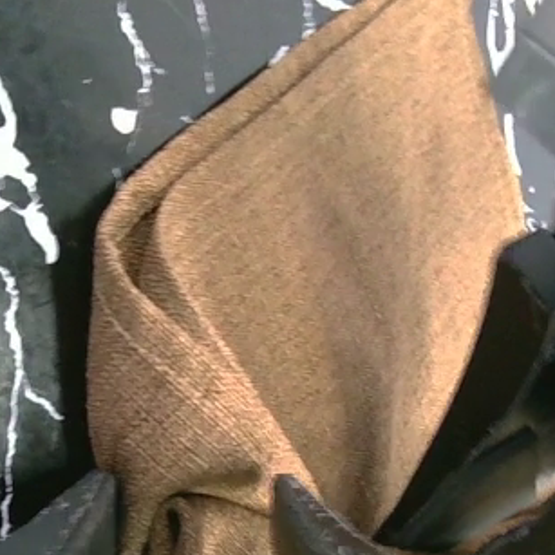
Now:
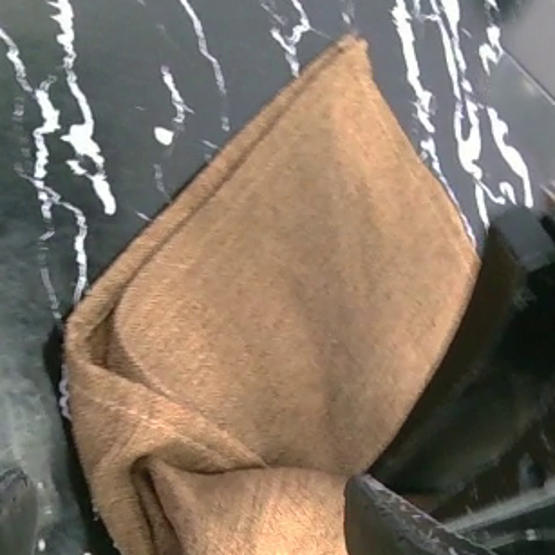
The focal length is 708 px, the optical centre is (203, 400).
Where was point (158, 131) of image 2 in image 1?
[115, 113]
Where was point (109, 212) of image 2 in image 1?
[50, 261]
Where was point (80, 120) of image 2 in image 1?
out of view
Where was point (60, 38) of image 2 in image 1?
out of view
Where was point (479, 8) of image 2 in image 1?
out of view
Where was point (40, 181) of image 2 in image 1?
out of view
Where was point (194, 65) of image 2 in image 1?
out of view
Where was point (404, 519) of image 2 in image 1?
on the gripper
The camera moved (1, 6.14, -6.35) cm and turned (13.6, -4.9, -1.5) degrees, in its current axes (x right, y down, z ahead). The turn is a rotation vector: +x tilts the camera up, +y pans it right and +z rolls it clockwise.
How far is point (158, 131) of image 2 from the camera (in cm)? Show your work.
In image 1: (115, 113)
Lens distortion: small
With the camera's turn undone = (115, 113) rotated by (-13.6, 4.9, 1.5) degrees = (185, 295)
Shift in y = 295 − 131 = 164 px
Pixels from centre = 295 − 400 = -105 px
Depth = (focal length × move down − pixels from centre × move ahead) / shift = (708 × 6.14 − (-105) × (-6.35)) / 164 = (4347.12 − 666.75) / 164 = 3680.37 / 164 = 22.4 cm
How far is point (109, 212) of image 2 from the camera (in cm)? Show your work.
In image 1: (50, 261)
Lens distortion: small
With the camera's turn undone = (50, 261) rotated by (-13.6, 4.9, 1.5) degrees = (116, 429)
Shift in y = 429 − 212 = 217 px
Pixels from centre = 429 − 400 = 29 px
Depth = (focal length × move down − pixels from centre × move ahead) / shift = (708 × 6.14 − 29 × (-6.35)) / 217 = (4347.12 − (-184.15)) / 217 = 4531.27 / 217 = 20.9 cm
